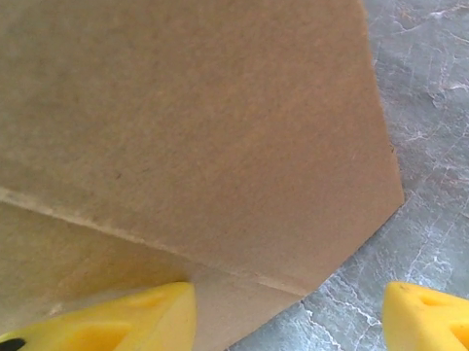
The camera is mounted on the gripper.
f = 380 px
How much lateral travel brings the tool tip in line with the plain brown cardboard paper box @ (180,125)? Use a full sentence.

The off-center distance of the plain brown cardboard paper box @ (180,125) from the gripper centerline is 1.7 centimeters to the left.

